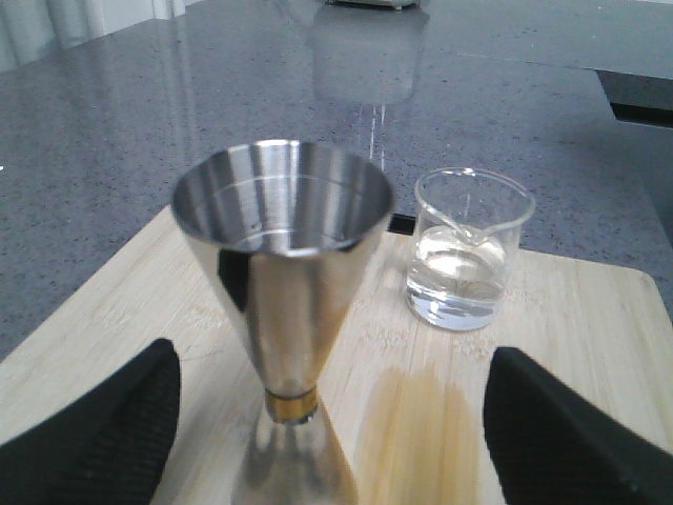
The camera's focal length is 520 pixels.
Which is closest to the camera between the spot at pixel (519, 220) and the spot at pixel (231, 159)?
spot at pixel (231, 159)
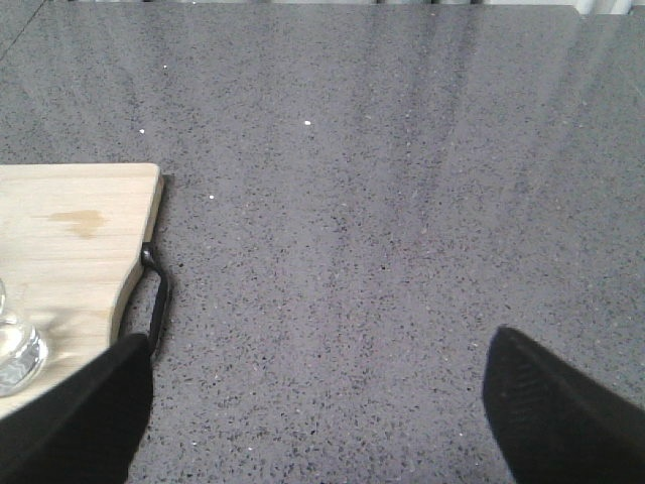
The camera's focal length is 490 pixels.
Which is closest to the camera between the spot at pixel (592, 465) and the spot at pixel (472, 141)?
spot at pixel (592, 465)
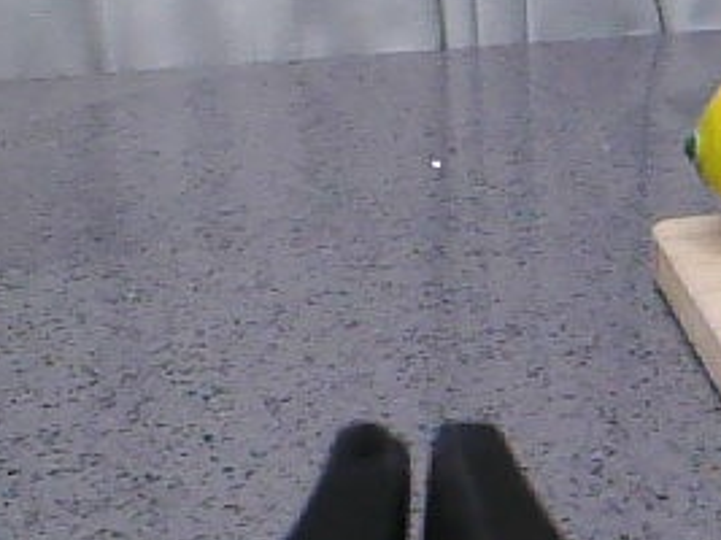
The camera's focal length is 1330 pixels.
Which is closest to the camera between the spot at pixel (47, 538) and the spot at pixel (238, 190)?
spot at pixel (47, 538)
